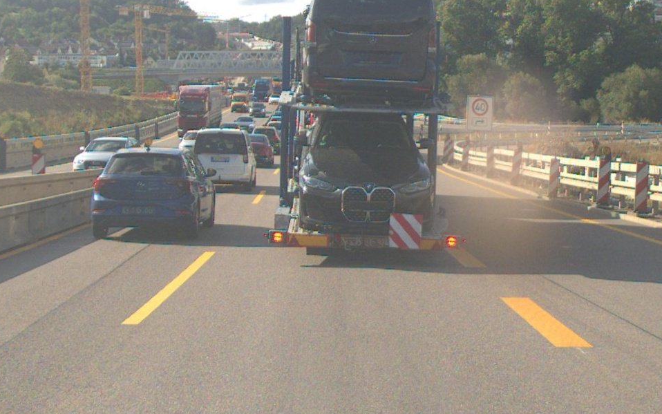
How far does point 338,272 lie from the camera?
13820 mm

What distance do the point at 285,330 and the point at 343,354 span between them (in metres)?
1.34

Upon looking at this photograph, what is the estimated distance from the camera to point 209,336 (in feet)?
30.2

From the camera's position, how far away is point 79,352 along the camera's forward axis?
8489 mm

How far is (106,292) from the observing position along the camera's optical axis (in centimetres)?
1199

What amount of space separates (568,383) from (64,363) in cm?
355

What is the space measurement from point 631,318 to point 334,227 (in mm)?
5714

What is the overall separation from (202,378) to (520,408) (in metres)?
2.21

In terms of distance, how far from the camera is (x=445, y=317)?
10.3m

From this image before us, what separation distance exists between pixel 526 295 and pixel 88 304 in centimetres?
452

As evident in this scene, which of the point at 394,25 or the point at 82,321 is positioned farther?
the point at 394,25

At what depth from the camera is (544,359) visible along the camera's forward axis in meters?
8.26

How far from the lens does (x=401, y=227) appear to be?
14.4 m

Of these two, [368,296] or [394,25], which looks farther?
[394,25]

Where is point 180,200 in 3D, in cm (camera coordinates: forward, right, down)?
(1758, -234, -10)

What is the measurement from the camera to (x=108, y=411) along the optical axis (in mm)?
6737

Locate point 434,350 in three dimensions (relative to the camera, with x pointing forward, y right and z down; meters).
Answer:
(8.63, 0.80, 1.05)

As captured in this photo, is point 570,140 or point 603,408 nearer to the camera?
point 603,408

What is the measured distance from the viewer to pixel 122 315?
10.4 m

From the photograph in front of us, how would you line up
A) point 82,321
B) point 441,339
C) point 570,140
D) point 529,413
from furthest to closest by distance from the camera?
point 570,140 → point 82,321 → point 441,339 → point 529,413

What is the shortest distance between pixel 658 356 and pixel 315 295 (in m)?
4.16

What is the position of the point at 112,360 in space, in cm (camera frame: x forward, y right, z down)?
(817, -157, 105)

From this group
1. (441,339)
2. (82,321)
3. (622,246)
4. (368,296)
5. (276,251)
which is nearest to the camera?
(441,339)
